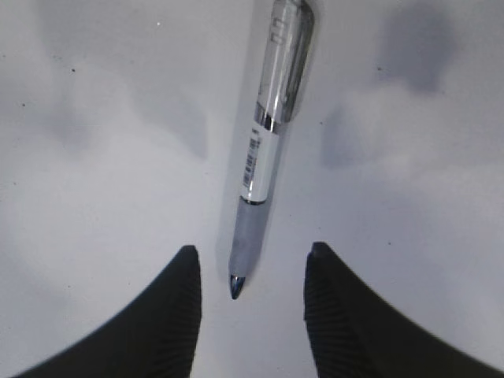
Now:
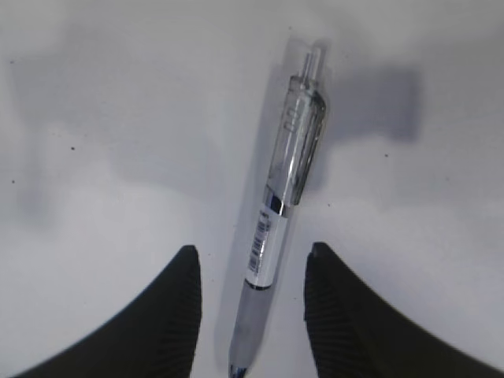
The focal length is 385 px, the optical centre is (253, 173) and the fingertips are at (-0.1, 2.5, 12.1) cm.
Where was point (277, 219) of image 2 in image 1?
[268, 136]
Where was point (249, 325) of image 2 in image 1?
[245, 239]
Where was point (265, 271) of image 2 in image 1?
[259, 186]
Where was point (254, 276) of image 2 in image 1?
[248, 191]
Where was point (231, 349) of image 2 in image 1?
[230, 259]
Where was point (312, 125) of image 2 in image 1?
[300, 37]
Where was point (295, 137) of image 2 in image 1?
[283, 49]
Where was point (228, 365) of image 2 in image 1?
[229, 275]
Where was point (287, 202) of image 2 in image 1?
[277, 119]
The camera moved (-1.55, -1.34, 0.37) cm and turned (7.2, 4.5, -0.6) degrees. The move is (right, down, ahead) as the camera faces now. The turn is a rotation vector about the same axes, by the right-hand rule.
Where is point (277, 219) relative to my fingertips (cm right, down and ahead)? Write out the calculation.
In image 1: (268, 136)
Lens distortion: small
With the camera's turn undone = (268, 136) rotated by (-7.2, -4.5, 0.6) degrees = (238, 185)
Shift in x = 238 - 277 = -39 px
Pixels from centre = 238 - 253 = -15 px
Depth = (focal length × move right - pixels from centre × move ahead) / shift = (385 × (-1.55) - (-15) × 0.37) / (-39) = (-596.75 - (-5.55)) / (-39) = -591.2 / (-39) = 15.2 cm
Right of the camera = (x - centre x) × depth / focal length = (277 - 253) × 15.2 / 385 = 0.9 cm
Down from the camera = (y - centre y) × depth / focal length = (219 - 173) × 15.2 / 385 = 1.8 cm
From the fingertips = (right, down, depth) - fingertips = (0.9, 1.8, 15.2) - (-0.1, 2.5, 12.1) = (1.0, -0.7, 3.1) cm
If I closed now, would that point be between the fingertips? no
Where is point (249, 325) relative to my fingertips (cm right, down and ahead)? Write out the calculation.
In image 1: (245, 239)
Lens distortion: small
With the camera's turn undone = (245, 239) rotated by (-7.2, -4.5, 0.6) degrees = (213, 290)
Shift in x = 213 - 249 = -36 px
Pixels from centre = 213 - 253 = -40 px
Depth = (focal length × move right - pixels from centre × move ahead) / shift = (385 × (-1.55) - (-40) × 0.37) / (-36) = (-596.75 - (-14.8)) / (-36) = -581.95 / (-36) = 16.2 cm
Right of the camera = (x - centre x) × depth / focal length = (249 - 253) × 16.2 / 385 = -0.2 cm
Down from the camera = (y - centre y) × depth / focal length = (325 - 173) × 16.2 / 385 = 6.4 cm
From the fingertips = (right, down, depth) - fingertips = (-0.2, 6.4, 16.2) - (-0.1, 2.5, 12.1) = (-0.1, 3.9, 4.1) cm
If I closed now, would that point be between the fingertips? no
